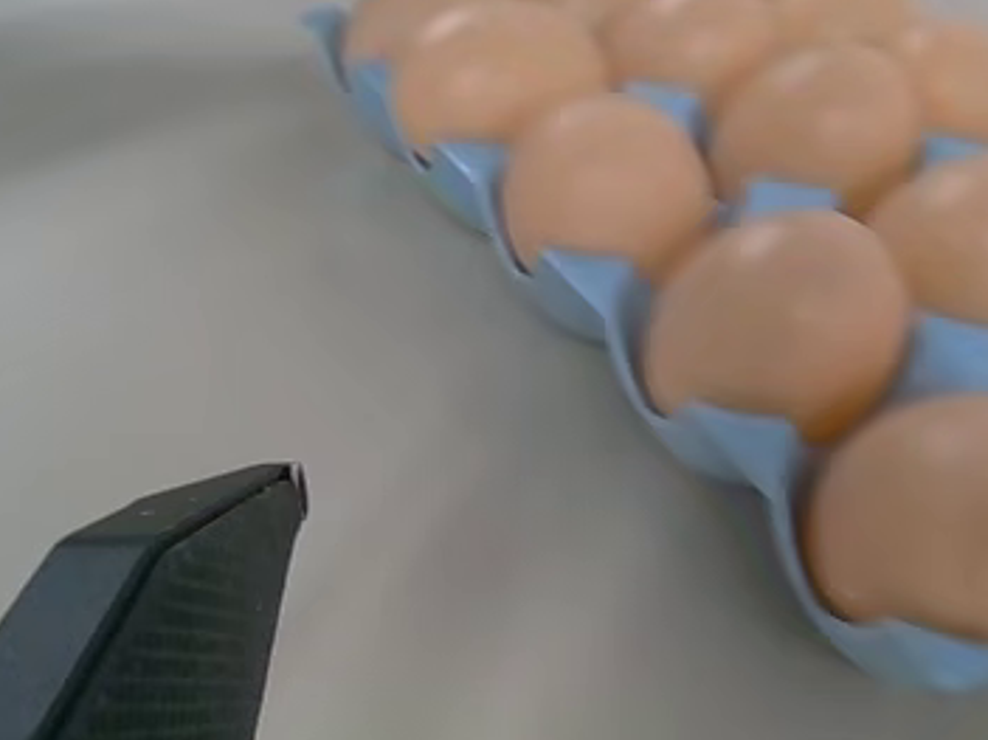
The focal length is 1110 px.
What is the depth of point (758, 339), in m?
0.180
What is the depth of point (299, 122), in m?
0.293
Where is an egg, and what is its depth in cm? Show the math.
Pixel: (778, 322)
Opposite edges: (659, 296), (905, 343)
Size in pixels = √((905 − 659)² + (343 − 296)²) = 250 px
Actual size ≈ 4.3 cm
Distance = focal length × actual size ÷ size in pixels = 1110 × 4.3 ÷ 250 = 19.1 cm
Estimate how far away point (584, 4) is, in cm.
27.9
